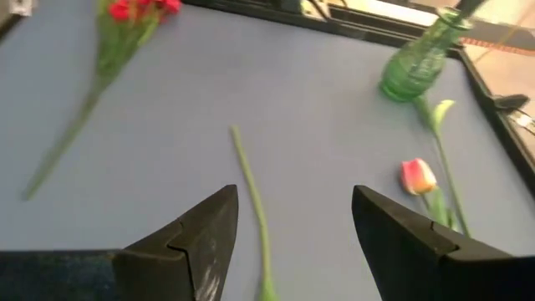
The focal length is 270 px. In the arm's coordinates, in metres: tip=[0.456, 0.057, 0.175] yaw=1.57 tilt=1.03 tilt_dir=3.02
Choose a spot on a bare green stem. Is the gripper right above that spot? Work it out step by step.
Bare green stem: at (252, 194)
Where the gripper would land: (248, 285)
Error right in the image: about -0.001 m
Error up in the image: about 0.090 m
Image right, in the arm's axes = (cos(yaw), sin(yaw)) = (cos(1.57), sin(1.57)) = (0.001, 1.000)
Image up, in the arm's axes = (-sin(yaw), cos(yaw)) = (-1.000, 0.001)
Move = error right * image right + error up * image up = -0.001 * (0.001, 1.000) + 0.090 * (-1.000, 0.001) = (-0.090, -0.001) m
Target = tip + move = (0.456, 0.057) + (-0.090, -0.001) = (0.366, 0.056) m
Length of the move = sqrt((-0.090)^2 + (-0.001)^2) = 0.090 m
Lined up (within 0.02 m)? 0.090 >= 0.02, so no
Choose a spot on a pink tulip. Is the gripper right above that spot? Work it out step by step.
Pink tulip: at (418, 176)
Where the gripper would land: (248, 285)
Error right in the image: about 0.199 m
Error up in the image: about 0.122 m
Image right, in the arm's axes = (cos(yaw), sin(yaw)) = (cos(1.57), sin(1.57)) = (0.001, 1.000)
Image up, in the arm's axes = (-sin(yaw), cos(yaw)) = (-1.000, 0.001)
Move = error right * image right + error up * image up = 0.199 * (0.001, 1.000) + 0.122 * (-1.000, 0.001) = (-0.122, 0.199) m
Target = tip + move = (0.456, 0.057) + (-0.122, 0.199) = (0.334, 0.256) m
Length of the move = sqrt((-0.122)^2 + 0.199^2) = 0.233 m
Lined up (within 0.02 m)? 0.233 >= 0.02, so no
